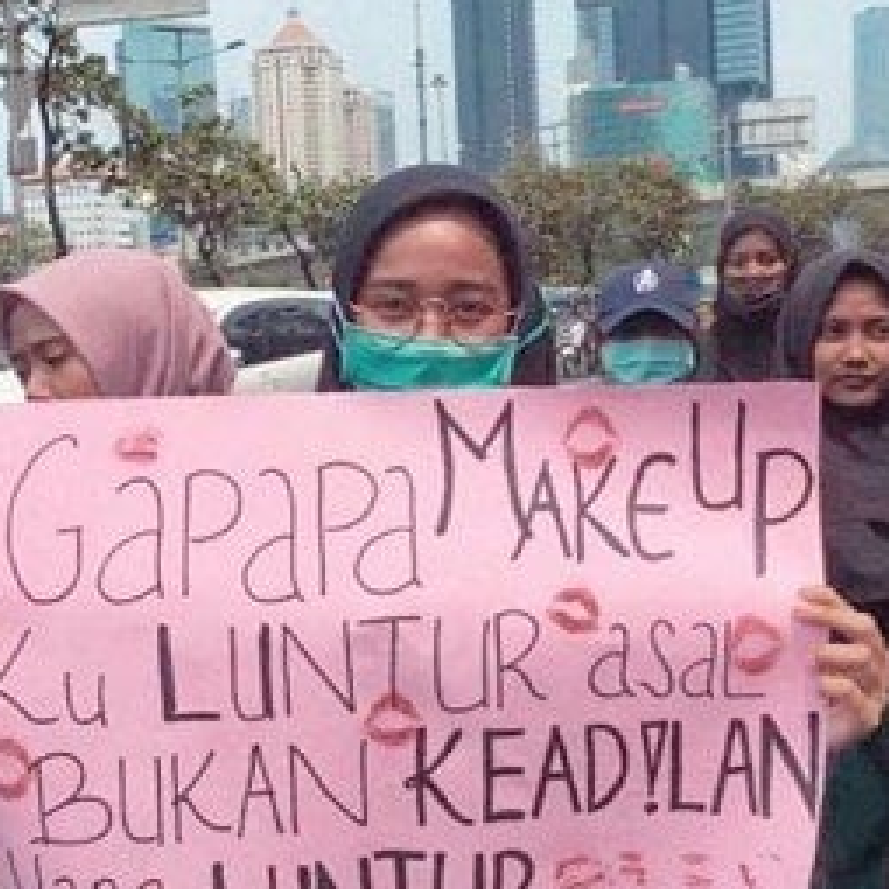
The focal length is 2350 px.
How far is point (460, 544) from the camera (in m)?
1.857
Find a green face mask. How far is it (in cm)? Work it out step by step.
Position in the image: (425, 358)
Endpoints: (344, 358), (512, 362)
Size in pixels = √((512 − 344)² + (362 − 358)²) = 168 px
True size ≈ 14.0 cm
Distance = focal length × true size ÷ size in pixels = 2350 × 14.0 ÷ 168 = 195.8 cm
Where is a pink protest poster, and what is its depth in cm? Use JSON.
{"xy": [393, 687], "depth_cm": 186.4}
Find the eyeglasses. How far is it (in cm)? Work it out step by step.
Position in the image: (439, 309)
Endpoints: (351, 306), (512, 316)
Size in pixels = √((512 − 351)² + (316 − 306)²) = 161 px
True size ≈ 13.5 cm
Distance = focal length × true size ÷ size in pixels = 2350 × 13.5 ÷ 161 = 197.0 cm
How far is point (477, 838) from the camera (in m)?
1.881
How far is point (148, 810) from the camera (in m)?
1.886
